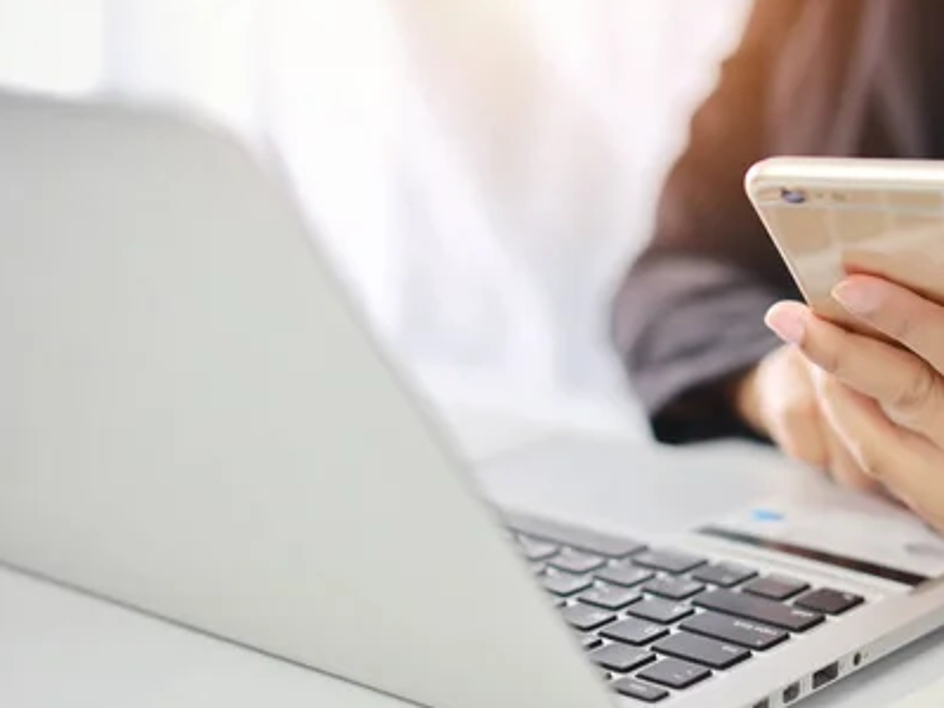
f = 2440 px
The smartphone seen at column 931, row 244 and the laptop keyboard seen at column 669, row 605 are 4.7 in apart.
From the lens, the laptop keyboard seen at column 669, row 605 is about 25.5 in away.
